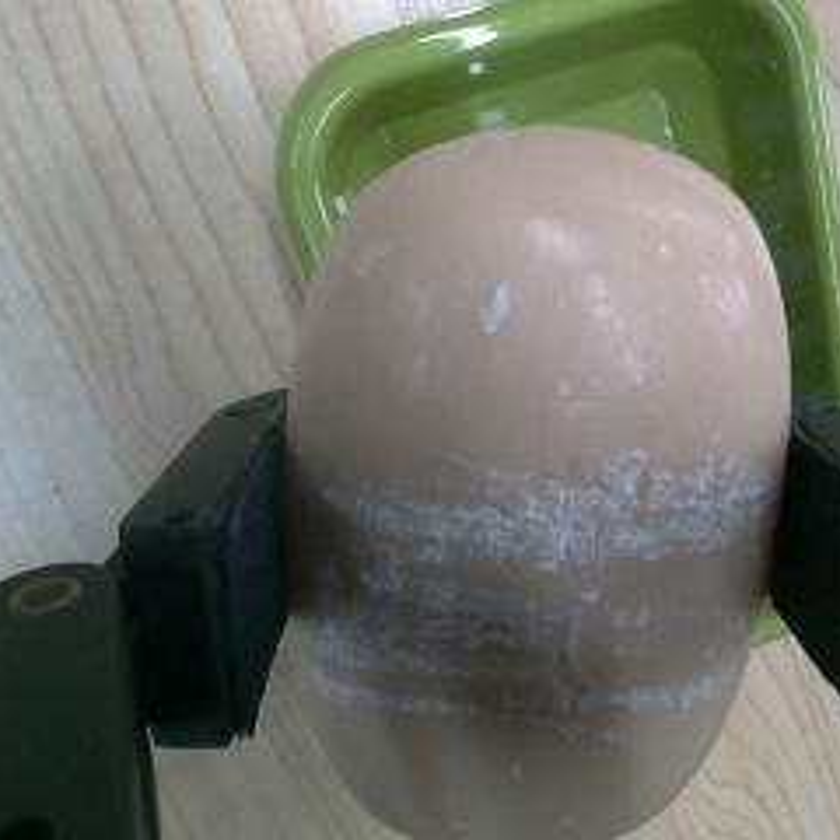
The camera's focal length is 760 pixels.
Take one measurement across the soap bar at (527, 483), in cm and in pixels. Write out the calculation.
True span ≈ 5.3 cm
Edges: (285, 483), (778, 483)
Span in pixels = 778 - 285 = 493 px
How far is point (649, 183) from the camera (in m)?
0.074
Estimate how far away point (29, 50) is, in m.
0.138
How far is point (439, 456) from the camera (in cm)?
7.1
